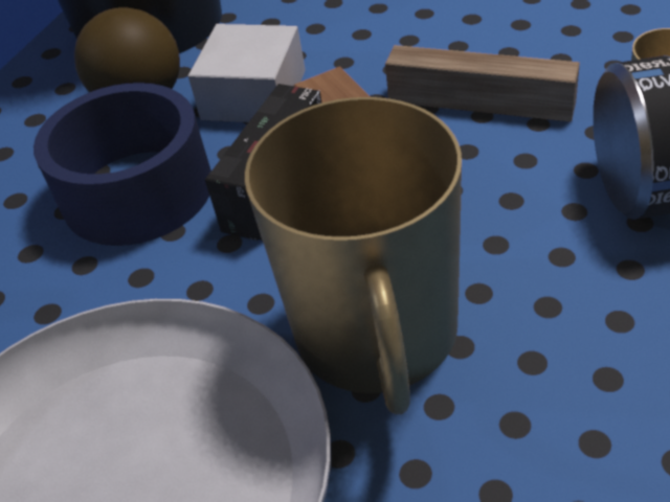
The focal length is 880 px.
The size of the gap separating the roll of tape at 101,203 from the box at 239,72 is 2.8 cm.
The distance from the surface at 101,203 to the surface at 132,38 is 12.7 cm.
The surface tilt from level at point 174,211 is 90°.
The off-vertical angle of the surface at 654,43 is 3°.
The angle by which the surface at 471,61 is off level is 0°.
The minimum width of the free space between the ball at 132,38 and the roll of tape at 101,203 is 1.7 cm.
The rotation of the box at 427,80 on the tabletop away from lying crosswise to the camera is 18°.
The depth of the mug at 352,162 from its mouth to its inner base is 10.2 cm.
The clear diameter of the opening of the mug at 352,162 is 8.9 cm.
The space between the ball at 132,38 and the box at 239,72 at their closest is 1.6 cm.
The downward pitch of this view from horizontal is 45°.
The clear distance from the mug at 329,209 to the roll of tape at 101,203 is 9.7 cm.
